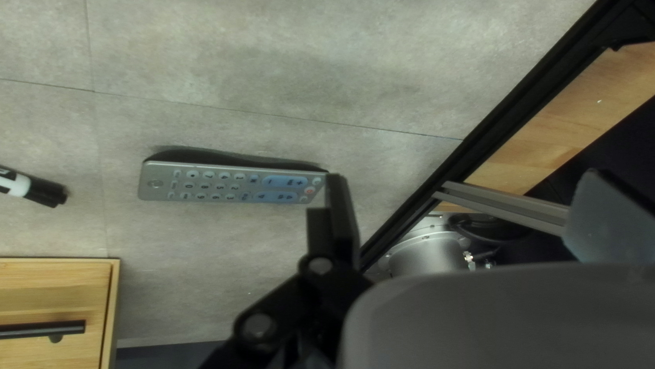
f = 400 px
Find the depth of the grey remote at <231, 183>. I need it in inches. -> 12.7 inches.
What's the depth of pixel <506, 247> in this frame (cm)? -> 53.1 centimeters.
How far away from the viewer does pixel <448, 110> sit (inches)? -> 13.2 inches.
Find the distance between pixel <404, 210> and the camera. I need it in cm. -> 45.7 centimeters.
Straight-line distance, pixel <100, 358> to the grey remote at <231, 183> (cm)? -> 21.5 centimeters.
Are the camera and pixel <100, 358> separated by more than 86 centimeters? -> No.
